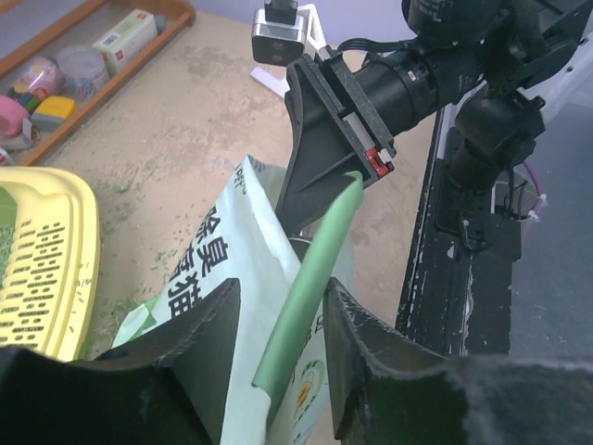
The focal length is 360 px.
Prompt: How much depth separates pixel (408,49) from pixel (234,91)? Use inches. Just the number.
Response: 12.7

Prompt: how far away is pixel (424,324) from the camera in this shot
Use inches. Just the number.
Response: 15.8

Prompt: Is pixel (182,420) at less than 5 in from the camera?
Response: yes

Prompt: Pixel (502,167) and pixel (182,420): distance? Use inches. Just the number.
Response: 18.0

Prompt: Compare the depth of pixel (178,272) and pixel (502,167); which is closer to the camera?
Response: pixel (178,272)

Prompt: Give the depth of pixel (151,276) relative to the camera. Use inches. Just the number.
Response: 16.0

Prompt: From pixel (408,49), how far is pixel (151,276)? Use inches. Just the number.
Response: 13.5

